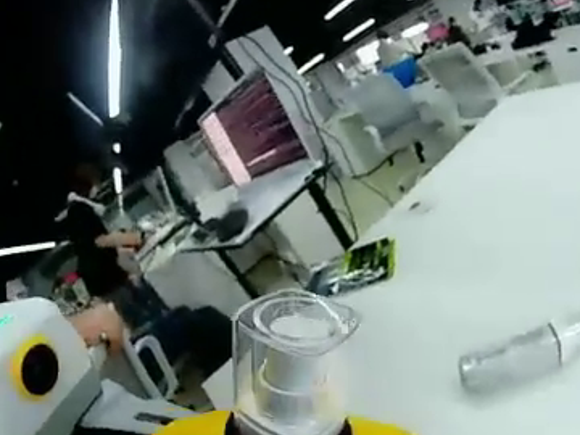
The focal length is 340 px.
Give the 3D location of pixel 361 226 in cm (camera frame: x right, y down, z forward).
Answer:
(53.9, 6.2, 253.0)

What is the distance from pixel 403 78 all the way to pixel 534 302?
2754 millimetres

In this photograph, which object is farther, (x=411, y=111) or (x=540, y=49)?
(x=411, y=111)

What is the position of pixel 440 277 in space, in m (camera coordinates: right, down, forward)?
(0.178, 0.068, 0.371)

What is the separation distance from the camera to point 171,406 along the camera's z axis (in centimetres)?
14.4

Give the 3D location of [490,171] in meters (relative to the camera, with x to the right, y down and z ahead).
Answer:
(0.357, -0.092, 0.534)

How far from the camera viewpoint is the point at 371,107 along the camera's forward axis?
264.1cm

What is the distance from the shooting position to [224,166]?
0.924 meters

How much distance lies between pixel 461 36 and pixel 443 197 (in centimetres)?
504.8

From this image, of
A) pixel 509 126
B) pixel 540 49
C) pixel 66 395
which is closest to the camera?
pixel 66 395

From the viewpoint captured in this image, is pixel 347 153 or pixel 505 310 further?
pixel 347 153

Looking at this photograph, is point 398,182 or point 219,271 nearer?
point 219,271

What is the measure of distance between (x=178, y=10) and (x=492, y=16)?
16.898ft

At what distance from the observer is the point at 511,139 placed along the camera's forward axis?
1.967ft

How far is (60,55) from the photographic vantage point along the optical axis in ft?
7.098

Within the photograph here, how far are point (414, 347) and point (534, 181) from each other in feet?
1.106

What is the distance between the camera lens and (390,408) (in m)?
0.248

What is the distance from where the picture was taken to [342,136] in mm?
3473

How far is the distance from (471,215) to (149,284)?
1.600 metres

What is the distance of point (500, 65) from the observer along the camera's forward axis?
1.870 metres

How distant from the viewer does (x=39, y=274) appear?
3.849 meters

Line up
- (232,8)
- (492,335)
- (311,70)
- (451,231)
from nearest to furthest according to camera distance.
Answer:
(492,335) < (451,231) < (232,8) < (311,70)

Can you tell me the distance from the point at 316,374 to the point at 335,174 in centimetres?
404.3
